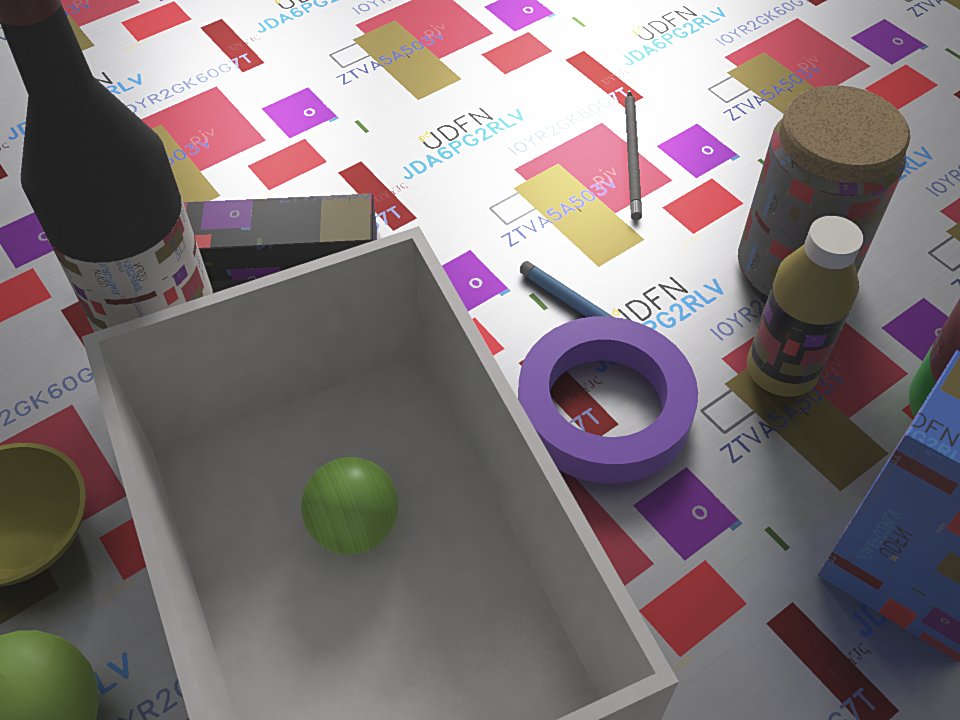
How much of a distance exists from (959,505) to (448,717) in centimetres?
28.4

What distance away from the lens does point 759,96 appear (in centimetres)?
86.2

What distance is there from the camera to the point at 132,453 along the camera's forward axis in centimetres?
52.9

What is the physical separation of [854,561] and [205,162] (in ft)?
1.840

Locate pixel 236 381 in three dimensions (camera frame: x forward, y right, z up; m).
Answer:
(0.638, -0.151, -0.013)

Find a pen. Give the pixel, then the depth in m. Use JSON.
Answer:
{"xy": [561, 290], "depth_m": 0.725}

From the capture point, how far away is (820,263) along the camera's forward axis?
1.948 feet

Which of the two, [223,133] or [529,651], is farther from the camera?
[223,133]

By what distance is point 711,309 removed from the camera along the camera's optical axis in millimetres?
727

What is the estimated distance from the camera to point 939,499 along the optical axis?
49.6 cm

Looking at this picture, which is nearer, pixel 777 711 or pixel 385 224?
pixel 777 711

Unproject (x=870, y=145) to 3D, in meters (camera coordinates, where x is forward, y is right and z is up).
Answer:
(0.630, 0.239, 0.132)

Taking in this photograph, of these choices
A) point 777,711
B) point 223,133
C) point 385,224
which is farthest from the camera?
point 223,133

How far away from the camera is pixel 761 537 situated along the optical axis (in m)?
0.623

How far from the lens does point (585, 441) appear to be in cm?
63.5

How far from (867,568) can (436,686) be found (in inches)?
9.77

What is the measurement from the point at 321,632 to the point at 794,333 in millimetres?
335

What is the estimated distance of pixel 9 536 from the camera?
0.621m
